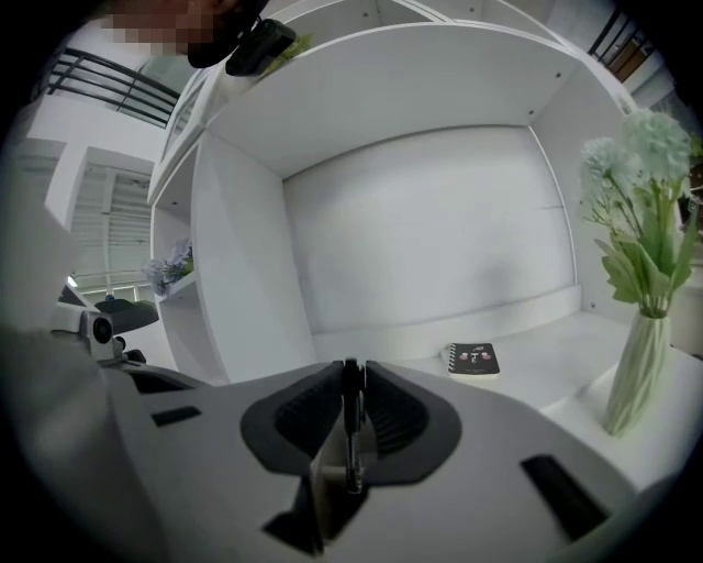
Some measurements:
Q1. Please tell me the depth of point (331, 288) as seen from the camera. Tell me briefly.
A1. Point (331, 288) sits 39.1 centimeters from the camera.

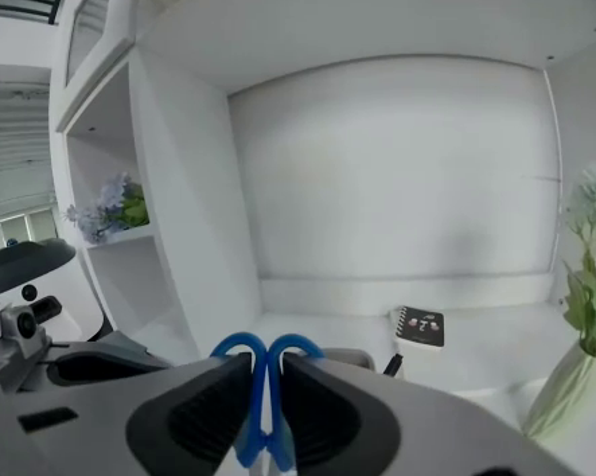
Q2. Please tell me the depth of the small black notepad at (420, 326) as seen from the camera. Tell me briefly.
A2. The small black notepad at (420, 326) sits 32.3 centimeters from the camera.

